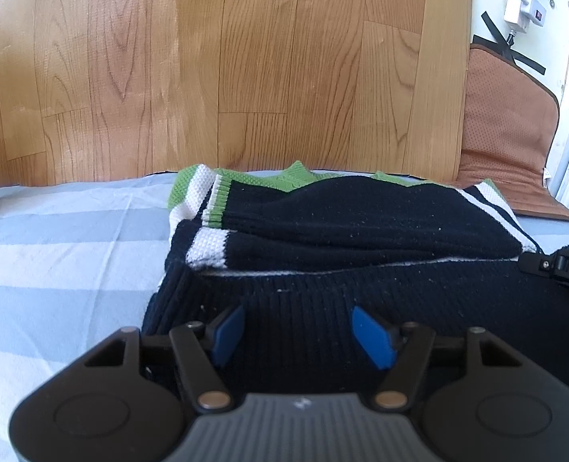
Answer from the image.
d_depth(the spot at <223, 263>, the spot at <160, 344>): 8.9 cm
d_depth(the spot at <204, 148>, the spot at <471, 302>): 21.5 cm
d_depth(the spot at <426, 111>, the spot at <235, 265>): 19.1 cm
